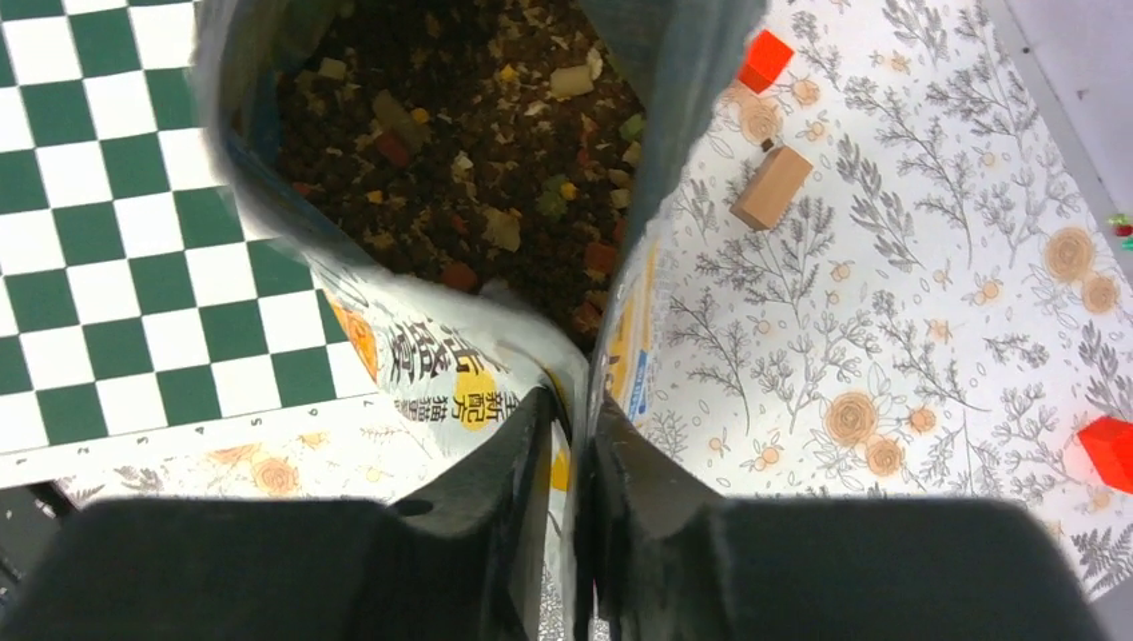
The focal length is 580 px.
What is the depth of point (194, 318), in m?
0.37
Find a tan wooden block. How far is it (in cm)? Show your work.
Position in the image: (784, 170)
Edges: (748, 223), (797, 153)
Apparent span = √((797 − 748)² + (223 − 153)²) = 85 px
Physical span ≈ 5.5 cm
Distance from the camera = focal length × physical span / apparent span = 580 × 5.5 / 85 = 37.5 cm
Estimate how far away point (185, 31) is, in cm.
35.4
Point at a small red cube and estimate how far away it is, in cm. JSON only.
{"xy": [768, 54], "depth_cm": 36.4}
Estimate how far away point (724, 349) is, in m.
0.41
